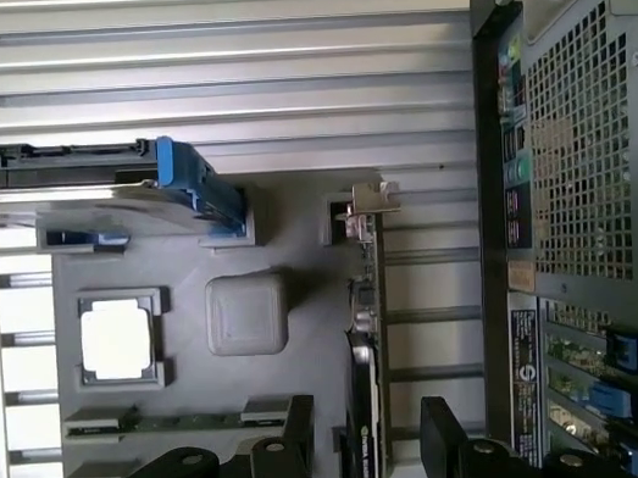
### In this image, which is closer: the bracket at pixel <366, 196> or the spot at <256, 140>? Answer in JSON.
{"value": "bracket at pixel <366, 196>"}

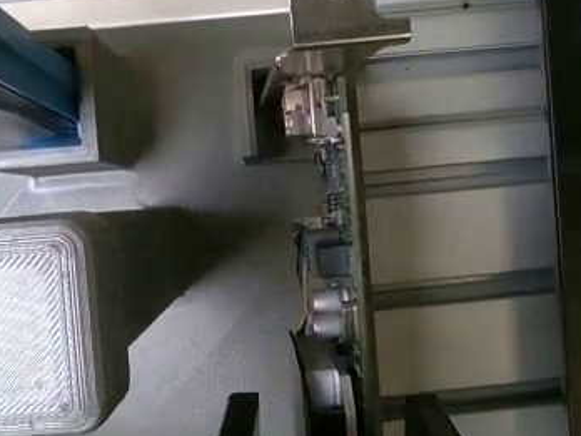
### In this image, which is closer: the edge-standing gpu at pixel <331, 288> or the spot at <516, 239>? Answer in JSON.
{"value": "edge-standing gpu at pixel <331, 288>"}

